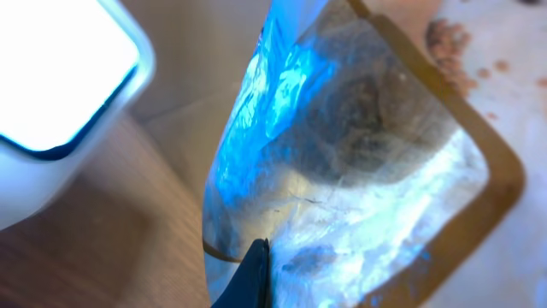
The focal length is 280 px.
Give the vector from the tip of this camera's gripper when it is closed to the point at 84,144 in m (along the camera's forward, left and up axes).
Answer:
(0.055, 0.102, 0.040)

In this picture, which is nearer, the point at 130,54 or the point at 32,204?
the point at 32,204

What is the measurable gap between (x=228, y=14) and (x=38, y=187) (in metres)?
0.17

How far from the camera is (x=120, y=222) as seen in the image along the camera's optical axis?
234 millimetres

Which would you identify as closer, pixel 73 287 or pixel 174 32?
pixel 73 287

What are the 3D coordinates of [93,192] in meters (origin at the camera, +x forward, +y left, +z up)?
(0.221, 0.142, -0.032)

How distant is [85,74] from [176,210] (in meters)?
0.18

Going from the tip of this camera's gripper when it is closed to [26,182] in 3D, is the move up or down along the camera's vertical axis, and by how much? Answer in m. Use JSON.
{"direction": "up", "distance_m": 0.020}

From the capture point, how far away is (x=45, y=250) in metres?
0.18

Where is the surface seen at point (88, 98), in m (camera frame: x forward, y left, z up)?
(0.156, 0.104, 0.031)

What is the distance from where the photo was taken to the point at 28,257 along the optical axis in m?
0.17

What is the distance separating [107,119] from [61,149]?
2.9 centimetres

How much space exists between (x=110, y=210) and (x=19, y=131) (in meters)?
0.12

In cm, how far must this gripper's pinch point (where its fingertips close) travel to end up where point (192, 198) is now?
24.8

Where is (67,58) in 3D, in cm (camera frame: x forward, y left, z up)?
(14.8, 11.0, 5.1)

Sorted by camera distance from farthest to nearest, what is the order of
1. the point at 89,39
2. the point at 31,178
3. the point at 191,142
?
the point at 191,142, the point at 89,39, the point at 31,178

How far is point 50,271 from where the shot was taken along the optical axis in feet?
0.59

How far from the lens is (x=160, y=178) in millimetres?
289

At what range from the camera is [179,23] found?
230mm

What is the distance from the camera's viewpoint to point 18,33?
13.1 cm

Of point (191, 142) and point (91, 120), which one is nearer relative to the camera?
point (91, 120)

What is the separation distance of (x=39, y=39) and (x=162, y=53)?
0.12 meters

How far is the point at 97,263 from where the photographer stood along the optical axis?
0.681 feet

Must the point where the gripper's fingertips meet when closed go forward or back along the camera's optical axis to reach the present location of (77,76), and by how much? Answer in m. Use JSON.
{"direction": "forward", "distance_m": 0.057}

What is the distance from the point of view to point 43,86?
13.9 centimetres

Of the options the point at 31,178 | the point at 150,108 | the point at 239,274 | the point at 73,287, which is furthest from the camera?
the point at 150,108
